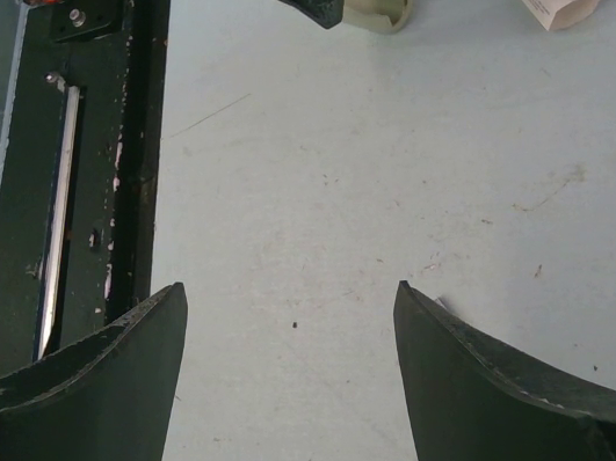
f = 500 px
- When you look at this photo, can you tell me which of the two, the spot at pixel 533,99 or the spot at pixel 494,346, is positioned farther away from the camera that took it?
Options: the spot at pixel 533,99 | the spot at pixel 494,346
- the spot at pixel 533,99
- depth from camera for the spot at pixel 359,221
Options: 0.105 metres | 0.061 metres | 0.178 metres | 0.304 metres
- 0.304 metres
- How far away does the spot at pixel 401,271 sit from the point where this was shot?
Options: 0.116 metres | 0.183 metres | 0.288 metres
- 0.288 metres
